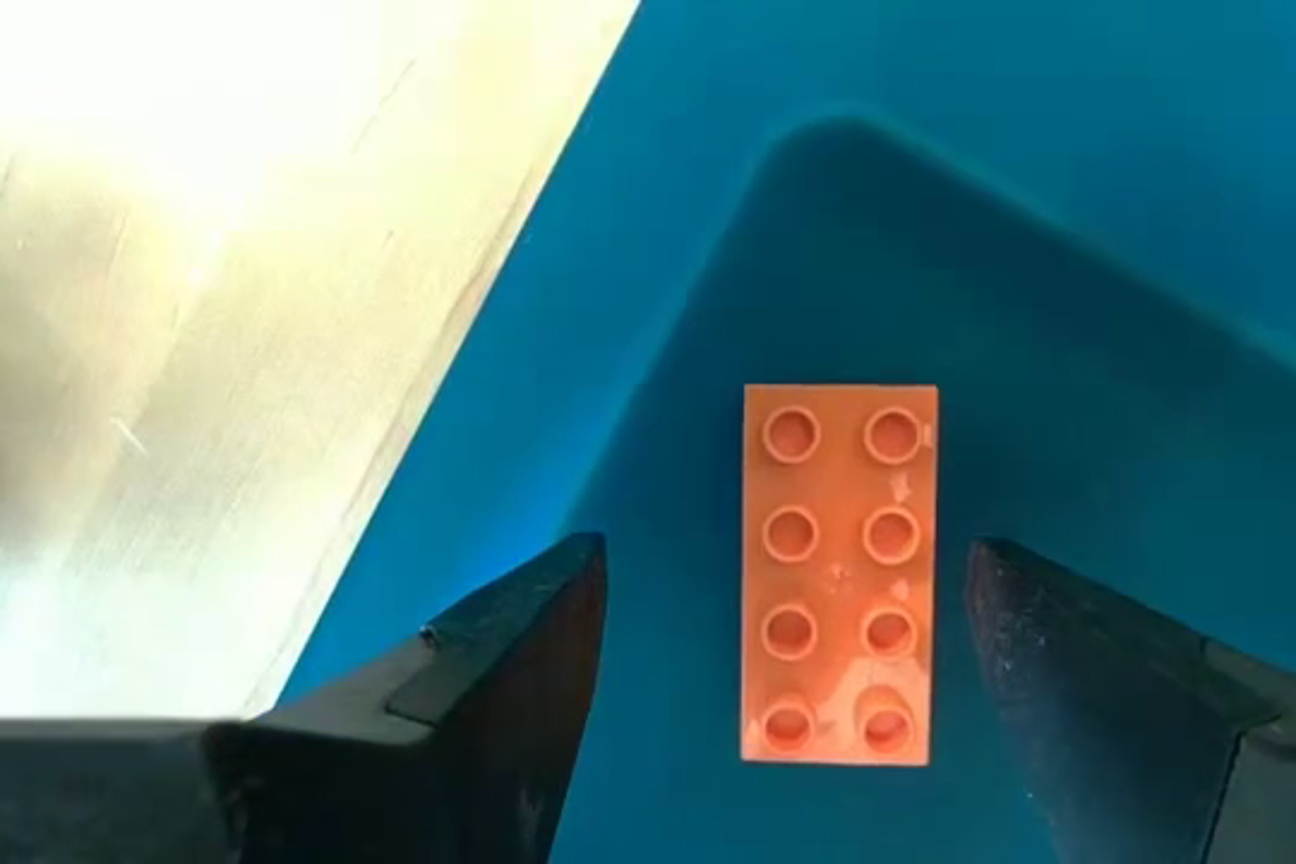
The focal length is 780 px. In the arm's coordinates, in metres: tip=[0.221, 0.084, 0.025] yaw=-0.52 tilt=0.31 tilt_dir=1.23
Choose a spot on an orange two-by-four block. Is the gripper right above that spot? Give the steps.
Orange two-by-four block: pixel (838, 464)
Where the gripper would land: (799, 561)
Gap right in the image ≈ 0.006 m
Gap up in the image ≈ 0.015 m
Image right, in the arm's axes = (cos(yaw), sin(yaw)) = (cos(-0.52), sin(-0.52)) = (0.868, -0.497)
Image up, in the arm's axes = (-sin(yaw), cos(yaw)) = (0.497, 0.868)
Move = gap right * image right + gap up * image up = 0.006 * (0.868, -0.497) + 0.015 * (0.497, 0.868) = (0.013, 0.010) m
Target = tip + move = (0.221, 0.084) + (0.013, 0.010) = (0.234, 0.094) m
Length of the move = sqrt(0.013^2 + 0.010^2) = 0.016 m
Lined up (within 0.02 m)? 0.016 < 0.02, so yes
